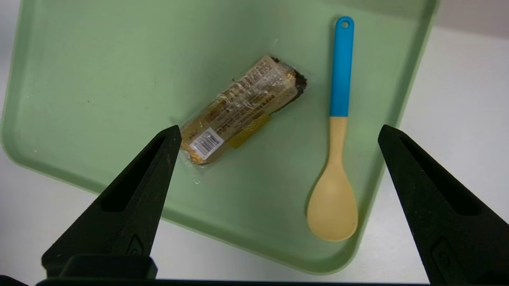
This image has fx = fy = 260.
Input: If the camera pans steadily, which direction, left or right, keeps the blue handle in view the longest?
Output: right
Input: To remove the part of the green tray at x=124, y=62 from the shot by discarding one half, left or right, which half goes?
Output: left
